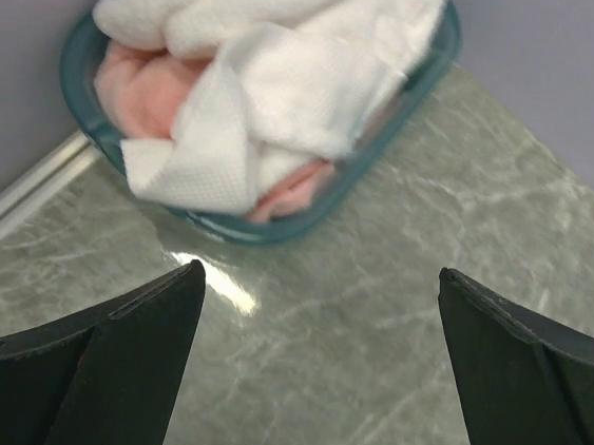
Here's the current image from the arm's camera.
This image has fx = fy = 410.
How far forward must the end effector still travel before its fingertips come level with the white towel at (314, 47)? 9.8 inches
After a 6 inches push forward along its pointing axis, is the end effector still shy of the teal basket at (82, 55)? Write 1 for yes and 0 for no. 1
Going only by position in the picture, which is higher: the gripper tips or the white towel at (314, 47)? the white towel at (314, 47)
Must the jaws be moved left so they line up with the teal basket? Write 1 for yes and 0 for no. 1
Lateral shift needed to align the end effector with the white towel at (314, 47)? 0.6 inches left
